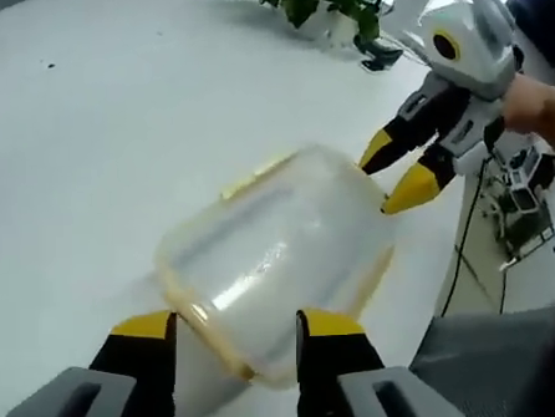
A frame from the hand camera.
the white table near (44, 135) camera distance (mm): 188
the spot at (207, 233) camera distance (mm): 204
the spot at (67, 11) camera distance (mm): 323
